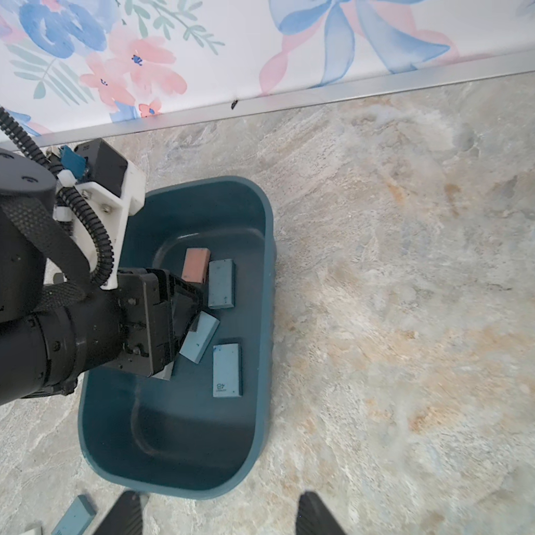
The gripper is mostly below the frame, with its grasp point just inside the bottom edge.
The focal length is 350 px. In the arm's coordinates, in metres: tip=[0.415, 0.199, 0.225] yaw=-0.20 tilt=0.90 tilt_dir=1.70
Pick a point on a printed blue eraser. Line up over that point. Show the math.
Printed blue eraser: at (227, 370)
Going straight down, the gripper lands at: (322, 477)
Gap right in the picture ≈ -0.074 m
Gap up in the picture ≈ 0.081 m
Picture right, in the arm's axes = (cos(yaw), sin(yaw)) = (cos(-0.20), sin(-0.20)) = (0.980, -0.199)
Picture up, in the arm's axes = (-sin(yaw), cos(yaw)) = (0.199, 0.980)
Move = gap right · picture right + gap up · picture up = -0.074 · (0.980, -0.199) + 0.081 · (0.199, 0.980) = (-0.056, 0.094) m
Goal = tip + move = (0.415, 0.199) + (-0.056, 0.094) = (0.359, 0.293) m
Distance to move = √((-0.056)² + 0.094²) = 0.109 m
Already lined up (within 0.02 m)? 0.109 ≥ 0.02, so no
